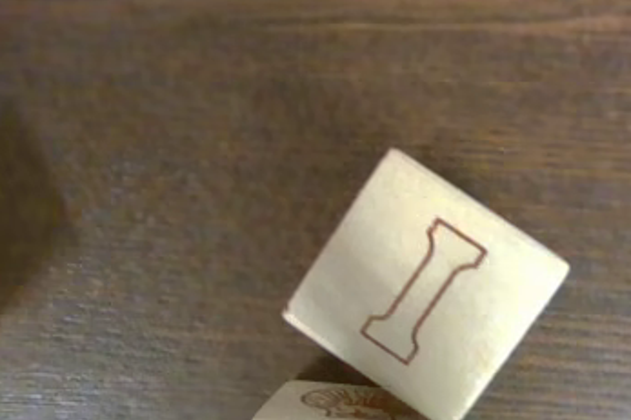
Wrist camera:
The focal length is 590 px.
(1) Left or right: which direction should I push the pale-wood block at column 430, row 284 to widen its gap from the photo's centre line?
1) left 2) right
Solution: 2
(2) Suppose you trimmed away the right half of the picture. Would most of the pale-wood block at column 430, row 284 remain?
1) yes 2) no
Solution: 2
